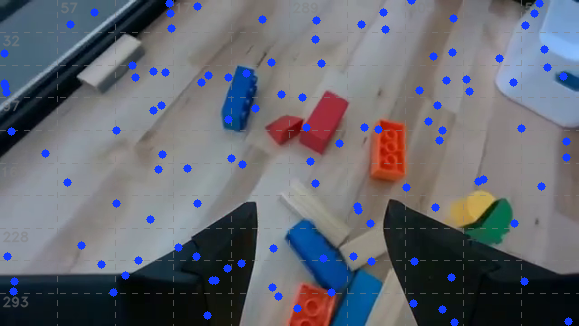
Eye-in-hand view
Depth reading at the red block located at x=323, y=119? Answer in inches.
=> Roughly 12.4 inches.
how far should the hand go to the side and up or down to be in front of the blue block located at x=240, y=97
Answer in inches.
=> Left 2.6 inches, up 0.7 inches.
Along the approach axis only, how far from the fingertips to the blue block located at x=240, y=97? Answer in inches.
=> Roughly 8.6 inches.
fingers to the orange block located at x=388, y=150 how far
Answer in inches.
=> Roughly 9.6 inches.
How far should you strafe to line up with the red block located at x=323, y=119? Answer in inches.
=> Right 0.9 inches.
